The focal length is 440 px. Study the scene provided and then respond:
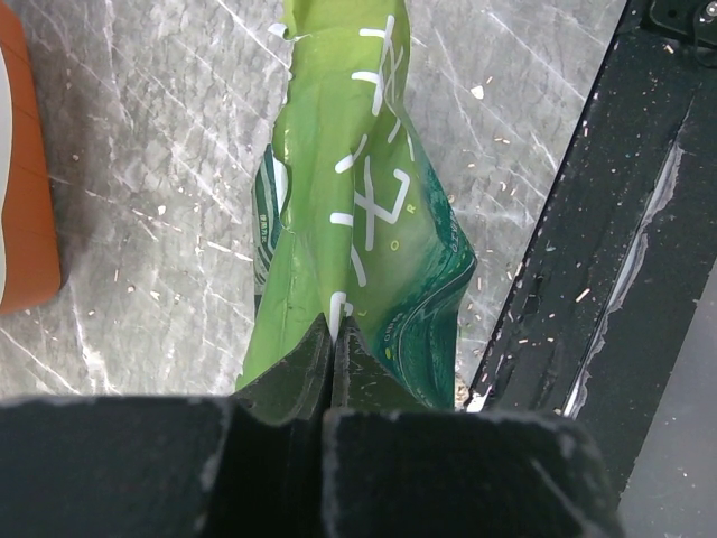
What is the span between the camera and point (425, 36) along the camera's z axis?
313 mm

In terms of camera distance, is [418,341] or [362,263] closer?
[362,263]

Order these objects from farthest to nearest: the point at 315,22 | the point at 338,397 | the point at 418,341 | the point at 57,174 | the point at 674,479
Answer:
the point at 57,174 → the point at 674,479 → the point at 418,341 → the point at 315,22 → the point at 338,397

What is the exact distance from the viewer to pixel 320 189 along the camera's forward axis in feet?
0.422

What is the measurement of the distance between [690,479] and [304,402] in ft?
1.100

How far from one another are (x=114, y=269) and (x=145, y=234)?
3.4cm

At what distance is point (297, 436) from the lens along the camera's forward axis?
0.051 metres

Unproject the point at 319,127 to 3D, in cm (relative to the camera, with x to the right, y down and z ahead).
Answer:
(-1.1, -4.4, 13.2)

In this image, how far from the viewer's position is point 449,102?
310 millimetres

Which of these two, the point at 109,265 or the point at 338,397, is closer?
the point at 338,397

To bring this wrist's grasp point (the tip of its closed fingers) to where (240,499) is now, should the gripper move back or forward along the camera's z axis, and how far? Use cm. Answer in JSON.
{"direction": "back", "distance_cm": 10.8}

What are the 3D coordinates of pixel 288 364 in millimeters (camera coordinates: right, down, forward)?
(-15, 21, 98)

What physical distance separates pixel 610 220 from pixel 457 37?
0.167 meters

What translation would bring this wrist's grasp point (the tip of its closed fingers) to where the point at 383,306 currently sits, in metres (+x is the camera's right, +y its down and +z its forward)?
(0.016, -0.005, 0.015)

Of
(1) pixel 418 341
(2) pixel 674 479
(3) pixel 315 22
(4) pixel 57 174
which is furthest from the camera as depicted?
(4) pixel 57 174

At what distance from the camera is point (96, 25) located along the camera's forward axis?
0.328 m

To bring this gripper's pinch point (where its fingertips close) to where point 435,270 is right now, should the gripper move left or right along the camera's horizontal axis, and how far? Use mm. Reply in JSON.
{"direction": "right", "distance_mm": 37}

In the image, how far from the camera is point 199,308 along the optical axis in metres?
0.317

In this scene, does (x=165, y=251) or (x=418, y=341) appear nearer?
(x=418, y=341)

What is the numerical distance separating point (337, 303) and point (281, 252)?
3.9cm

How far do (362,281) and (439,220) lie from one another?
0.044m

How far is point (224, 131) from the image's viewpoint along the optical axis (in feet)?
1.049

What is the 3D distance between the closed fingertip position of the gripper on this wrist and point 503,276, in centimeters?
18.9

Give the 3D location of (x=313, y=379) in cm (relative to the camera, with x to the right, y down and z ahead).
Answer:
(-0.9, 2.2, 9.0)

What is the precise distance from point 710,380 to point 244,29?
408mm

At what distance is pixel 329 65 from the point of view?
0.135 meters

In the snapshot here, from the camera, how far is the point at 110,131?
0.325m
